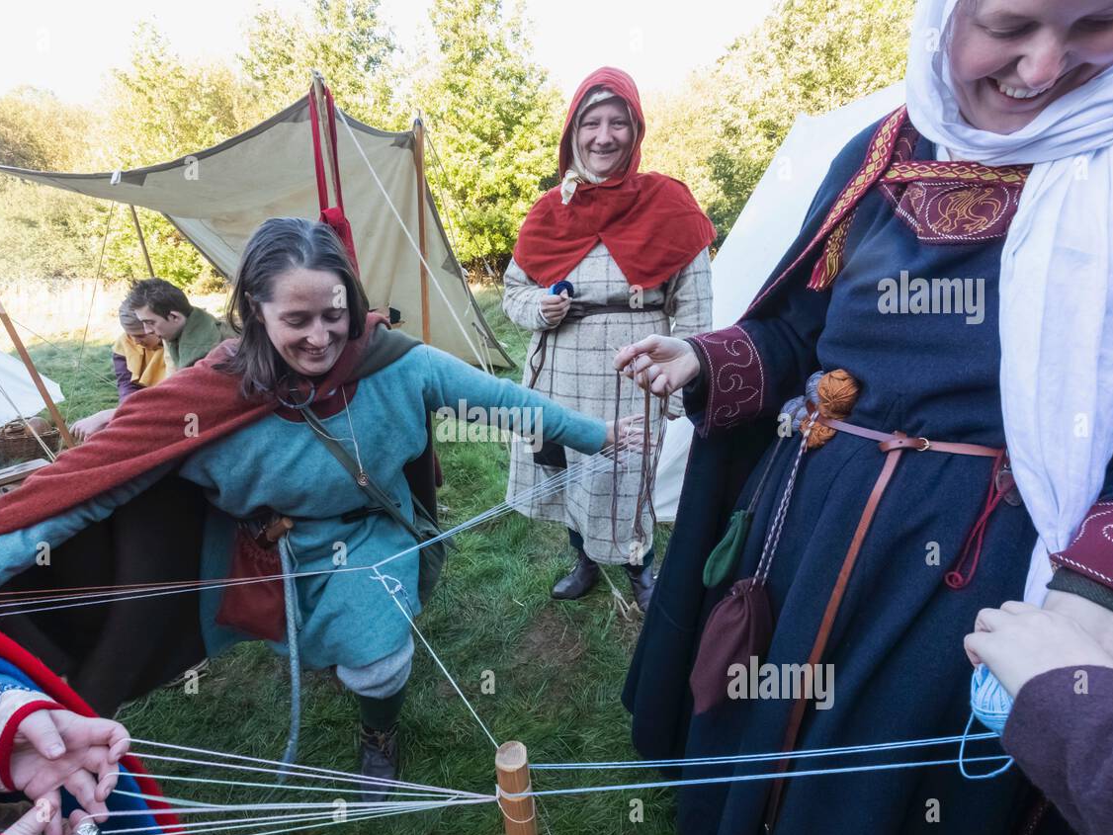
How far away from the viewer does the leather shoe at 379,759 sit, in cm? Depth: 154.0 cm.
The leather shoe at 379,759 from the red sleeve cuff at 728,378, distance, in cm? Around 108.8 cm.
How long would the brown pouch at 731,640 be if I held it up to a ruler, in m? 0.210 m.
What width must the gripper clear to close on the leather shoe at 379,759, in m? Maybe 0.087 m.
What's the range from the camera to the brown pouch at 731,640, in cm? The brown pouch at 731,640 sits about 99.0 cm away.
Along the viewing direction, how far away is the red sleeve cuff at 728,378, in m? 1.034 m.
